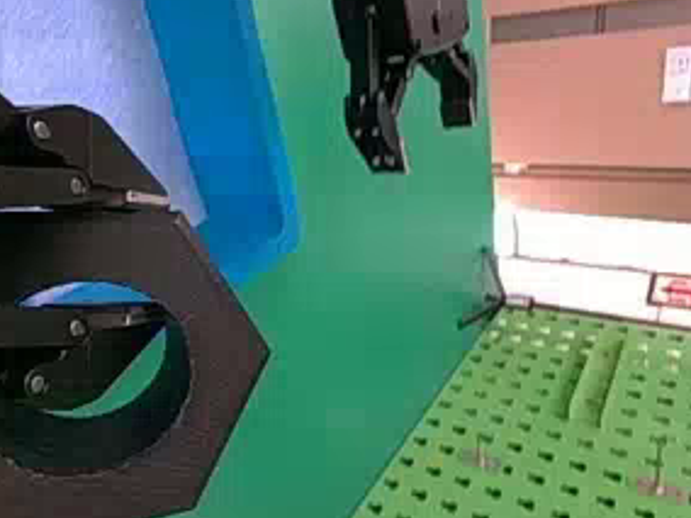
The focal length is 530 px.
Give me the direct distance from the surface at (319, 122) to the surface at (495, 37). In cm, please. 223.8
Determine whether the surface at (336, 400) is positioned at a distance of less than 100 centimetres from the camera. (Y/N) Y
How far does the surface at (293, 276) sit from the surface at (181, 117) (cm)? 23.0
